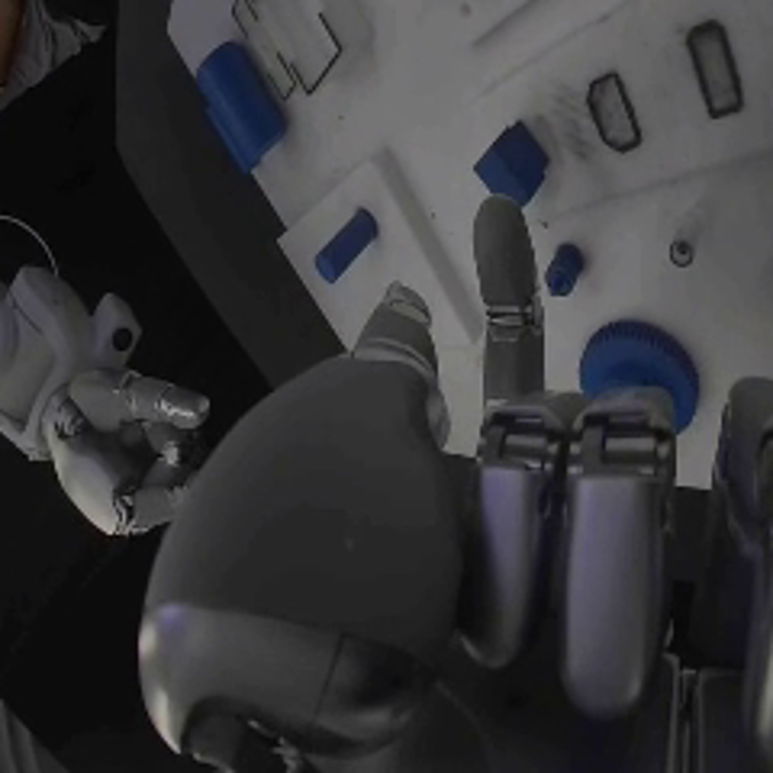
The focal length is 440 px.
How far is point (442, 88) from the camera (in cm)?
18.6
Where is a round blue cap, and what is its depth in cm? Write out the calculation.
Pixel: (636, 372)
Endpoints: (588, 346), (695, 390)
Apparent size = √((695 - 588)² + (390 - 346)²) = 116 px
True size ≈ 5.6 cm
Depth = focal length × true size / apparent size = 440 × 5.6 / 116 = 21.2 cm
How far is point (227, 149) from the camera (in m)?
0.34
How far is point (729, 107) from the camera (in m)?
0.12
